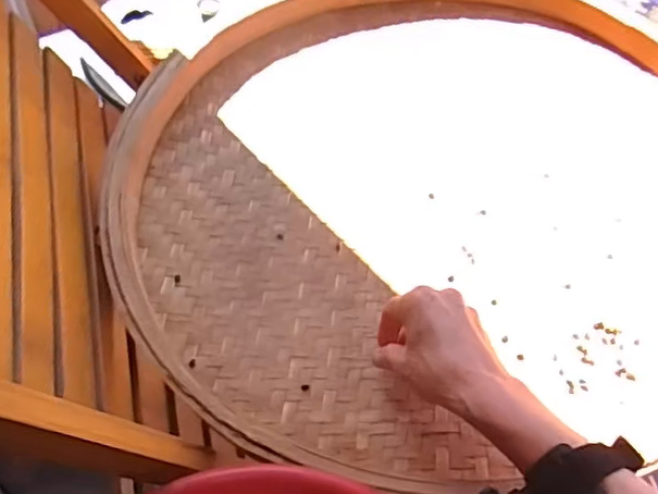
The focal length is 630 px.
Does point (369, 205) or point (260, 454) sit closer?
point (260, 454)

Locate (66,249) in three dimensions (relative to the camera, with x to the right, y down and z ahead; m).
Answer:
(-0.190, 0.005, 0.493)

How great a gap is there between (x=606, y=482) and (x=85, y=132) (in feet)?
1.724

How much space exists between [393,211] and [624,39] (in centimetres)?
32.9

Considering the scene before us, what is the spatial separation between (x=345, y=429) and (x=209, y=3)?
69.9 centimetres

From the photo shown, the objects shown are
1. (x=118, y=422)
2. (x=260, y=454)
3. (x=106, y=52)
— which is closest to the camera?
(x=118, y=422)

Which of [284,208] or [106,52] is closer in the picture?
[284,208]

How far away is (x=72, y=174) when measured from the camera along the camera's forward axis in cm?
55.1

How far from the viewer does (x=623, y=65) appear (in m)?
0.677

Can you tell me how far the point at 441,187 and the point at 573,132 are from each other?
16.4 cm

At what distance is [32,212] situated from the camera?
472mm

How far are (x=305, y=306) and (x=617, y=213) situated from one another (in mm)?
301

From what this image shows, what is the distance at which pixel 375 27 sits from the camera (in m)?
0.729

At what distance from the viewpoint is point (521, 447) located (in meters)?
0.320

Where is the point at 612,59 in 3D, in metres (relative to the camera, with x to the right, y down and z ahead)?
(0.311, -0.202, 0.688)

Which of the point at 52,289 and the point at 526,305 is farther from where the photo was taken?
the point at 526,305

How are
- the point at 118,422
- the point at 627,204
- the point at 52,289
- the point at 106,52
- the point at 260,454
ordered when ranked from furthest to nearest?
the point at 106,52
the point at 627,204
the point at 52,289
the point at 260,454
the point at 118,422

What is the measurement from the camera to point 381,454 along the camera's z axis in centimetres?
43.1

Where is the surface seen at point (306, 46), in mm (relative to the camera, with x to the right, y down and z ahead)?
(-20, -207, 706)

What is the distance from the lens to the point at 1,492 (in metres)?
0.875

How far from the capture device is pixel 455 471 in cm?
41.8

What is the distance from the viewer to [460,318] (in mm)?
388

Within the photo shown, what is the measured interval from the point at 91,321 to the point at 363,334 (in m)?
0.200
